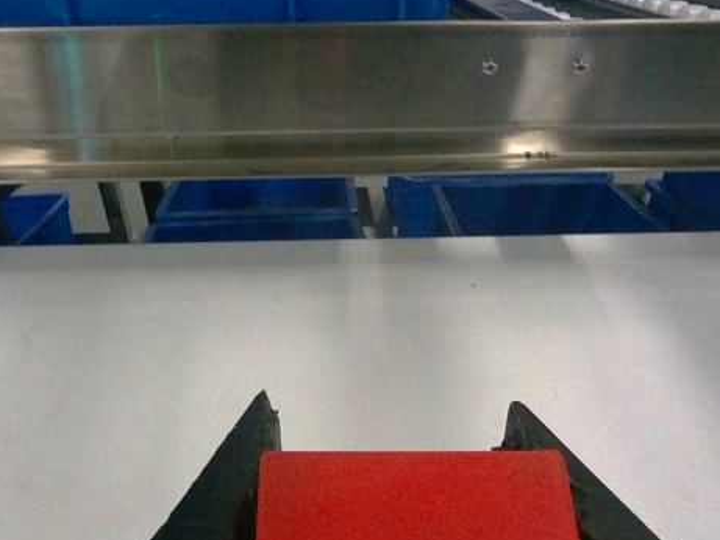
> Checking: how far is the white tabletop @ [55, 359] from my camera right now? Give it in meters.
~0.406 m
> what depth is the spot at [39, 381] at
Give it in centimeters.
~39.2 cm
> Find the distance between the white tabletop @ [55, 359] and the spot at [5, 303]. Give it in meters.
~0.080 m
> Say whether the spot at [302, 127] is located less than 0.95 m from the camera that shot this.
yep
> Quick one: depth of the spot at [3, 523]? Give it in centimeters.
~31.7 cm
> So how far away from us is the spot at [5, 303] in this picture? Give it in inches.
~17.7 in
